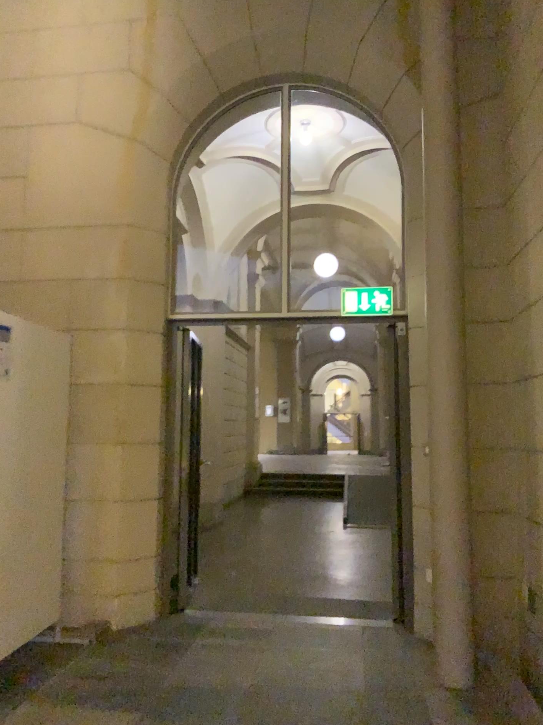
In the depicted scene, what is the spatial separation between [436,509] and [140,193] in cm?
298

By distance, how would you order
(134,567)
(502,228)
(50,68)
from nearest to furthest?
(502,228) < (134,567) < (50,68)

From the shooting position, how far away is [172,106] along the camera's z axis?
4569mm

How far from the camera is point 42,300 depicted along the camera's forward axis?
4.46 m

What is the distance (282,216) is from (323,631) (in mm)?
2917

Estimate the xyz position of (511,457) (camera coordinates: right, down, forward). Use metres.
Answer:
(1.48, 0.59, 3.84)

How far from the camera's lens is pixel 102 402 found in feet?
14.2

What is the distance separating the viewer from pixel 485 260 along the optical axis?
406 cm

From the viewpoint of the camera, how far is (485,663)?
3.57m

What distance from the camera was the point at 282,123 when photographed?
4.65 meters

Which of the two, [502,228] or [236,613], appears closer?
[502,228]

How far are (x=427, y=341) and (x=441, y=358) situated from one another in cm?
18

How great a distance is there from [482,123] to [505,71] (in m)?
0.39

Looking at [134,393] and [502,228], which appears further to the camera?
[134,393]

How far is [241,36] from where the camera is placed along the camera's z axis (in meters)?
4.49

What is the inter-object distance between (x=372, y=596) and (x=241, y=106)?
12.9ft

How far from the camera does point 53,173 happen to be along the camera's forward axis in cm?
457

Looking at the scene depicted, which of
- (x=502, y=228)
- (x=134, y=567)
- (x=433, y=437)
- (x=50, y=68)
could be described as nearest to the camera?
(x=433, y=437)

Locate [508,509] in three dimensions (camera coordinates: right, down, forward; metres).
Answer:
(1.46, 0.91, 3.83)

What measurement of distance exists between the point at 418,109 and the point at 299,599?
3.56 metres

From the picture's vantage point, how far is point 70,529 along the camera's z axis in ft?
13.6

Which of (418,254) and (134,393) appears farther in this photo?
(134,393)

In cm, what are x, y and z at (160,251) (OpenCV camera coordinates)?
(-81, -81, 452)
